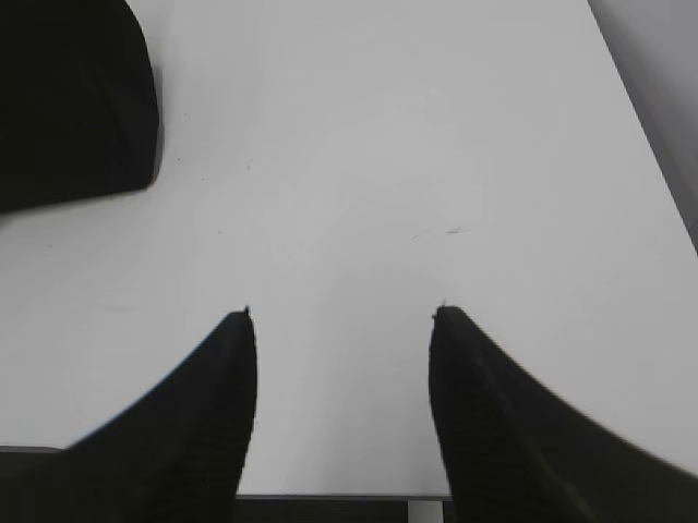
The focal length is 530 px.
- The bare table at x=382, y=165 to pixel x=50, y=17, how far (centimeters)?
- About 23.5 cm.
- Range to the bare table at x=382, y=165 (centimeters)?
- About 42.1 cm.
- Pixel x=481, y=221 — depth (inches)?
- About 15.4 in.
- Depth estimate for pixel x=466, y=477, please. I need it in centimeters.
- About 9.7 cm.
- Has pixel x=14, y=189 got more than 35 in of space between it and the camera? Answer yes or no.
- No.
